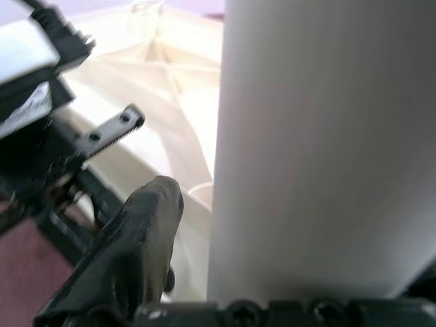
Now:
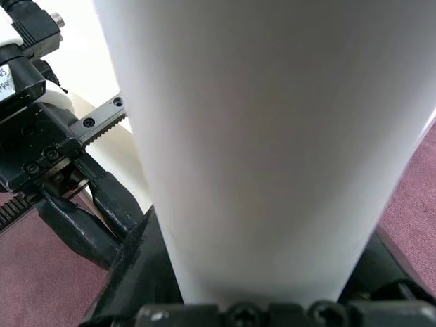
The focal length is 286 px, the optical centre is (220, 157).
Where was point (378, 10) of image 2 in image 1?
out of view
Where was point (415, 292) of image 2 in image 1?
on the gripper
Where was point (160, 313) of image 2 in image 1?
on the gripper
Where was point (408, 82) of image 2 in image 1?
out of view
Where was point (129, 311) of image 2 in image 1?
on the gripper
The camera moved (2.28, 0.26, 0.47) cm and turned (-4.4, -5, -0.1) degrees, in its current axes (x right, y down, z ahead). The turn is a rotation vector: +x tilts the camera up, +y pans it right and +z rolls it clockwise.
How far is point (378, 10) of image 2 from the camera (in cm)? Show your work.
In image 1: out of view, so can't triangulate
Depth by eye ~ 3.8 cm
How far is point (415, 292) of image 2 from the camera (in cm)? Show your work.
In image 1: it moves with the camera, so can't triangulate
Depth by eye ~ 7.0 cm
